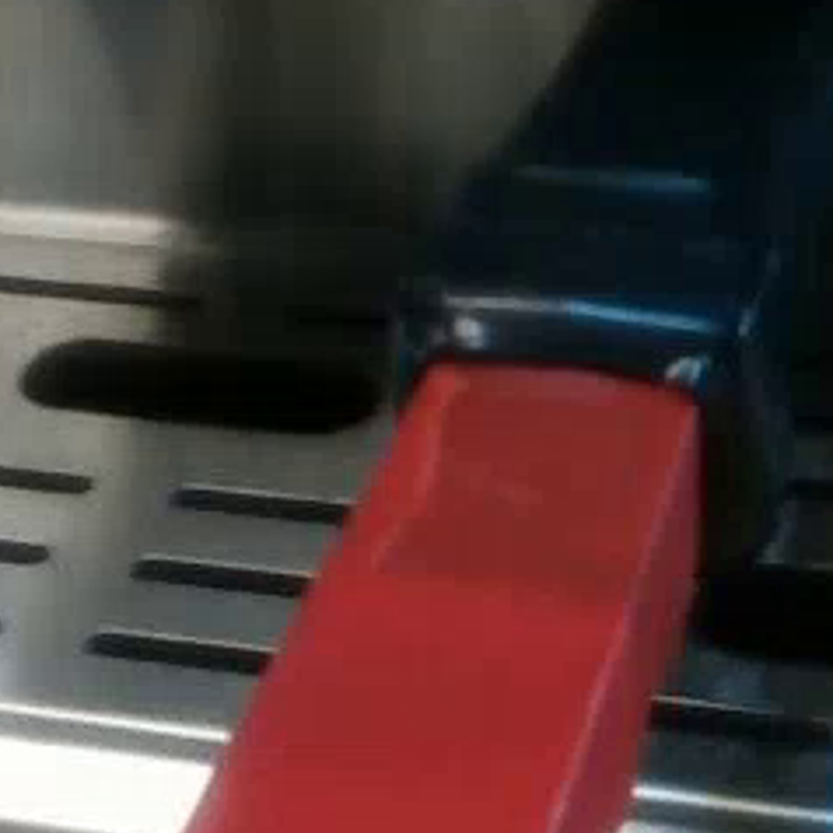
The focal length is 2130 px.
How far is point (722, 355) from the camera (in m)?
0.159
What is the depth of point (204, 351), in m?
0.331
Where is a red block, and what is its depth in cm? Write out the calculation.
Position in the image: (467, 673)
Endpoints: (282, 651), (635, 764)
Apparent size = √((635 - 282)² + (764 - 651)²) = 371 px
Physical size ≈ 2.4 cm
Distance = focal length · physical size / apparent size = 2130 · 2.4 / 371 = 13.8 cm
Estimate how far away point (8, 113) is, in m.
0.349
